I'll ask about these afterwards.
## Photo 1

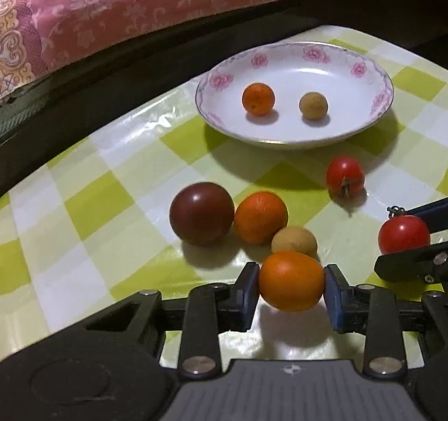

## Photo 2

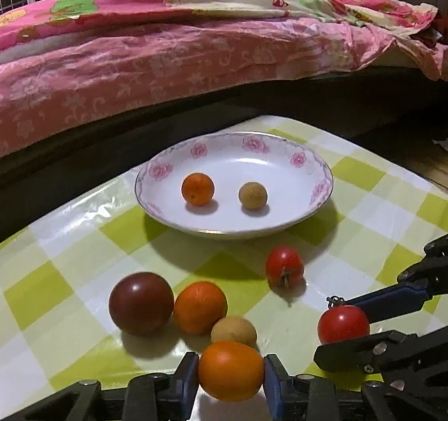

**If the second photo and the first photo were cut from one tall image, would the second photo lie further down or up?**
up

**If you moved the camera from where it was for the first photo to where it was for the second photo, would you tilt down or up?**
up

